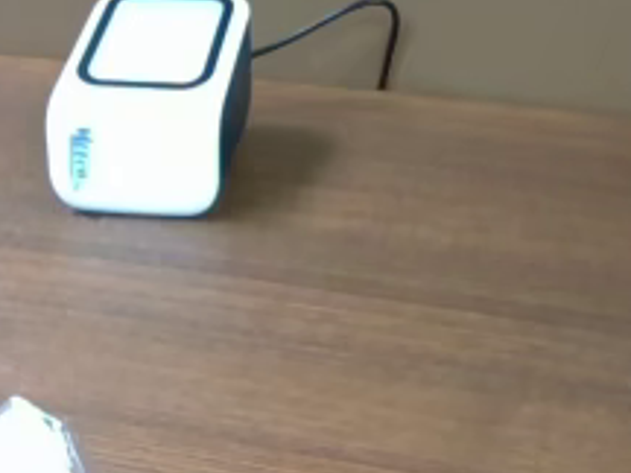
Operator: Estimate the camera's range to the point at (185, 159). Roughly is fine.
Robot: about 0.49 m
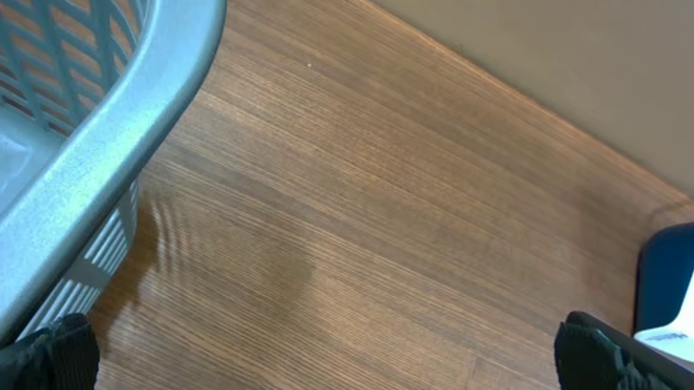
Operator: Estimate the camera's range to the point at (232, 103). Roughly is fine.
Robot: about 0.41 m
